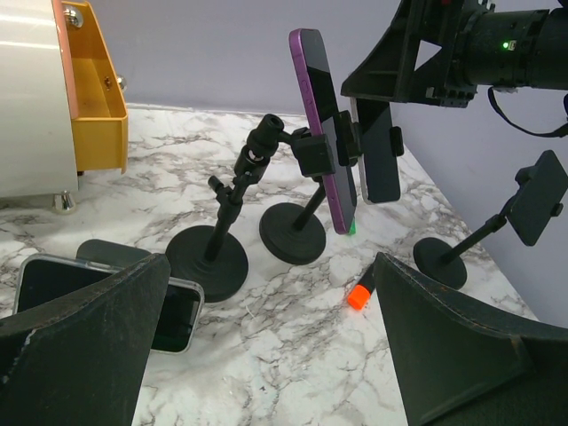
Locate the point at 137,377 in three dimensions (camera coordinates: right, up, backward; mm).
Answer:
(-51, -55, -118)

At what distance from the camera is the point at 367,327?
51.4 centimetres

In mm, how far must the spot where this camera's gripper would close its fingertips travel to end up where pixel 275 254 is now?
377

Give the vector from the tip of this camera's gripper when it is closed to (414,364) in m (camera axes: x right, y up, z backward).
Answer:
(0.045, -0.025, 0.045)

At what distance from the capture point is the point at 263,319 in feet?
1.501

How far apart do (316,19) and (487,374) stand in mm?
676

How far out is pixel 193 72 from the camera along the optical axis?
61.4 cm

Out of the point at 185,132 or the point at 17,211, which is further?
the point at 185,132

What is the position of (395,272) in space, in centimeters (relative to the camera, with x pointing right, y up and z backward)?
(3.8, -1.9, -12.2)

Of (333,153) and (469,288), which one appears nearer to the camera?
(333,153)

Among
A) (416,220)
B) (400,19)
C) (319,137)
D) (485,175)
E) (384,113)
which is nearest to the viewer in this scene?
(319,137)

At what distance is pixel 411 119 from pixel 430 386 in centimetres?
92.8

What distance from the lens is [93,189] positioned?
0.476m

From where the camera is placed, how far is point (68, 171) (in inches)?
13.77

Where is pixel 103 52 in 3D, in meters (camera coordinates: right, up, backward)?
(-0.215, 0.193, -0.403)

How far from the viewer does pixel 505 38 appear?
10.41 inches

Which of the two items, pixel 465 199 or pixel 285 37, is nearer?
pixel 285 37

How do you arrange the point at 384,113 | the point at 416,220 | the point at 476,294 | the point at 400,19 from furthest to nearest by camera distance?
the point at 416,220, the point at 476,294, the point at 384,113, the point at 400,19

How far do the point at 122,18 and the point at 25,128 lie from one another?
292 mm

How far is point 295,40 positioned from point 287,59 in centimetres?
49.9

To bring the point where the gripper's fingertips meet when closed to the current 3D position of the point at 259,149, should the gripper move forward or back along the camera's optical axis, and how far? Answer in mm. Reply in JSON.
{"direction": "forward", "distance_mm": 140}

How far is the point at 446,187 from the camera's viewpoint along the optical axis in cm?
85.1

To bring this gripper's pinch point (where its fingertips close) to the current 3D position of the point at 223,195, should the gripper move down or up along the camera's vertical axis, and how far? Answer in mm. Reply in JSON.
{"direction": "up", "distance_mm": 41}

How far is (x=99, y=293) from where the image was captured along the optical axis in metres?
0.098

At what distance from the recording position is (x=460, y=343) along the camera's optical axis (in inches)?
3.01

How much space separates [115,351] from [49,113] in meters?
0.279

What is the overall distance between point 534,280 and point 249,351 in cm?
62.1
